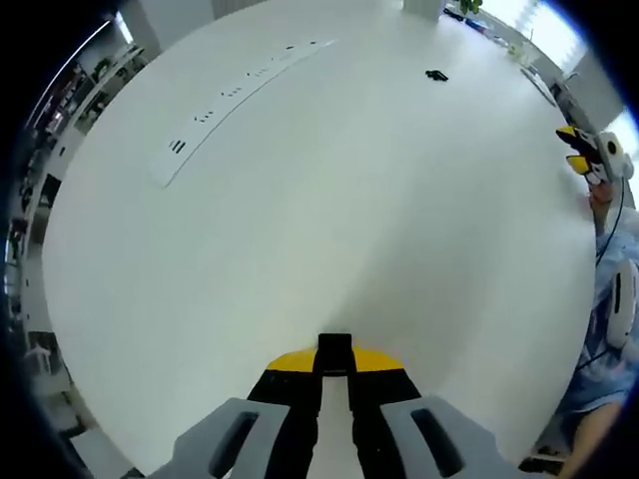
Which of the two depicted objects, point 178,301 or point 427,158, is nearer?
point 178,301

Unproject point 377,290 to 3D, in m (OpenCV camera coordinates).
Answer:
(0.031, 0.026, 0.131)

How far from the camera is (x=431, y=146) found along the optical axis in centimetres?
15.4

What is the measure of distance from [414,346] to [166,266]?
19.6 centimetres

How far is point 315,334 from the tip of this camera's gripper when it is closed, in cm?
0.7

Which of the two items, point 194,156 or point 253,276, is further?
point 194,156

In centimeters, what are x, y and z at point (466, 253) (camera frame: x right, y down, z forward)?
(10.4, 0.2, 13.6)

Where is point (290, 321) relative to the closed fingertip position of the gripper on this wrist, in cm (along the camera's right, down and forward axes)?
(-2.2, -0.5, 0.3)

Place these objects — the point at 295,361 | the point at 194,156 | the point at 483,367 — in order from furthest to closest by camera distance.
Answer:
the point at 194,156
the point at 483,367
the point at 295,361

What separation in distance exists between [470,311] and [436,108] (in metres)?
0.201

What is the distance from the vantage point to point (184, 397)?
112 millimetres

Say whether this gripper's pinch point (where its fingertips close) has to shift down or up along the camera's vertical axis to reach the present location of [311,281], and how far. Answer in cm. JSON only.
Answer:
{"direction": "up", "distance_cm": 3.1}

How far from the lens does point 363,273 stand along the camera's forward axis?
133mm

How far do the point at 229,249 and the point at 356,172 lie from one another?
10.7 cm

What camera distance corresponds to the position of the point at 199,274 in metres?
0.132

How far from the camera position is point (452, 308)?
128mm

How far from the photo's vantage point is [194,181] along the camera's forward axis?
14.7 centimetres

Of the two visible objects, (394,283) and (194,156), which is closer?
(394,283)

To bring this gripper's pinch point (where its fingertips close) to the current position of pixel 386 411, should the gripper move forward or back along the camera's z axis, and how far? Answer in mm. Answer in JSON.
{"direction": "back", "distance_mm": 73}

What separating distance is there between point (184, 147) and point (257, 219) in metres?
0.126

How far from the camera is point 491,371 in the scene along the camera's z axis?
11.6 cm

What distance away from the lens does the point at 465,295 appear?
0.425ft

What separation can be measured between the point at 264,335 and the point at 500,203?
0.740 ft

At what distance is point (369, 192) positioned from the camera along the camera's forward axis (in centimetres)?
14.4

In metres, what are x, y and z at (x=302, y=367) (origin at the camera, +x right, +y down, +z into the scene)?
(-0.012, 0.051, 0.081)

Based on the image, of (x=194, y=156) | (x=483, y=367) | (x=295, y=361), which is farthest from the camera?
(x=194, y=156)

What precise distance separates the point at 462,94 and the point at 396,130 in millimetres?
153
